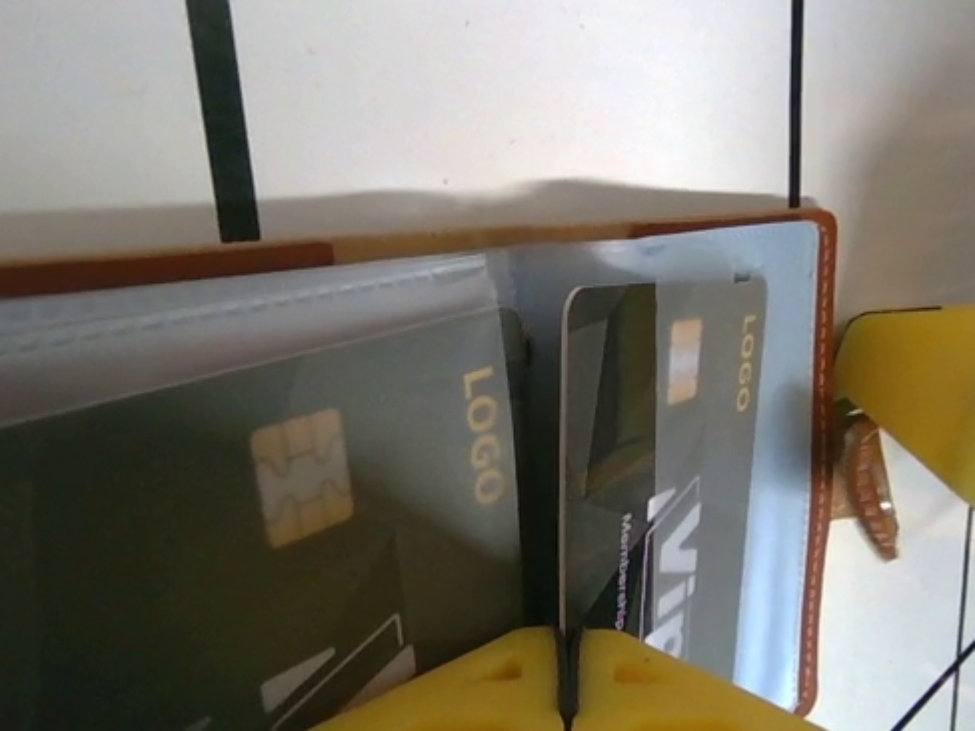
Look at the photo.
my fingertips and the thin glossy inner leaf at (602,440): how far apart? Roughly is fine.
approximately 0.03 m
